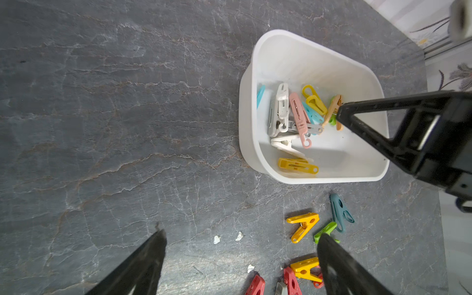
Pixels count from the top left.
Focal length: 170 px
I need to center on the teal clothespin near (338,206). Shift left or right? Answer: right
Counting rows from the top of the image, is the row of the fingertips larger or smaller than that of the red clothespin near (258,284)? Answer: smaller
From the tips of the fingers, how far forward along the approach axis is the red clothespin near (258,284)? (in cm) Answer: approximately 4.5 cm
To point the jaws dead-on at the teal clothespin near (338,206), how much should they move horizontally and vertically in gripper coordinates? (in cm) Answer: 16.0 cm right, then 11.4 cm down
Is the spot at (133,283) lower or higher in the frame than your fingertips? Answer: lower
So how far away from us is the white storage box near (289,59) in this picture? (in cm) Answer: approximately 22.7 cm
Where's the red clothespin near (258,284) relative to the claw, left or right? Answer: right
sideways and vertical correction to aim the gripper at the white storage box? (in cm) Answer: 6.8 cm right, then 8.5 cm up
